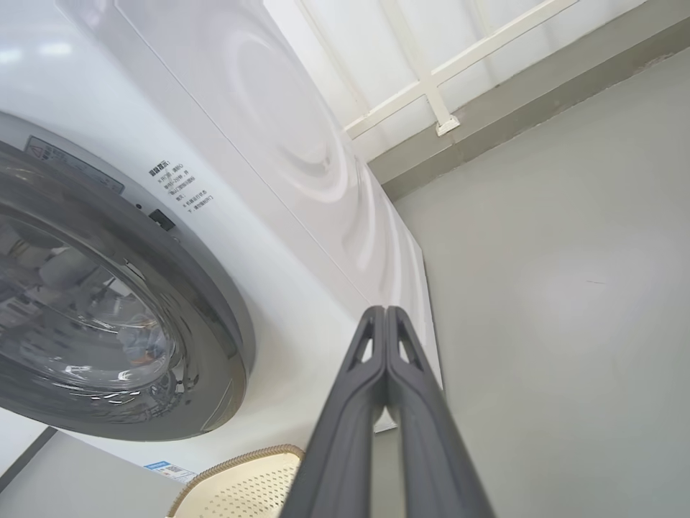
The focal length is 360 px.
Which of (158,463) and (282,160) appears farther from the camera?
(158,463)

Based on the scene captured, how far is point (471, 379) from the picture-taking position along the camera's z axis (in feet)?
1.603

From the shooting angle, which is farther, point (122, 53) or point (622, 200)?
point (622, 200)

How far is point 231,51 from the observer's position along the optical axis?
0.381 meters

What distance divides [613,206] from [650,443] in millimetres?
371

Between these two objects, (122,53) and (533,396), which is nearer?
(122,53)

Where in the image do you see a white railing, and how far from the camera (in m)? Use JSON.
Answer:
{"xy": [432, 78], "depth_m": 0.902}

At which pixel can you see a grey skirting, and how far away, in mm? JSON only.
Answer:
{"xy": [526, 93], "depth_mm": 860}

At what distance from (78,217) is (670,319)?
58.7 cm

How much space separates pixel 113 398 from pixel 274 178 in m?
0.378

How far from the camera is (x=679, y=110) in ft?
1.889

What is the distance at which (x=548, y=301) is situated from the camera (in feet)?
1.617

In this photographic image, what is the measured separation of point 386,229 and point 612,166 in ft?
1.411

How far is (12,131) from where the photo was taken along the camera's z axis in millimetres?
273

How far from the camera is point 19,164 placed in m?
0.261

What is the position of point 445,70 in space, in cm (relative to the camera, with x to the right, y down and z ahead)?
(26.7, -49.8, 90.7)

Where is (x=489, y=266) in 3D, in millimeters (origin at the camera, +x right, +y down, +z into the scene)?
(261, 13, 620)

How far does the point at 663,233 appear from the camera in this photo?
0.445m

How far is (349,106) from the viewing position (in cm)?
100.7
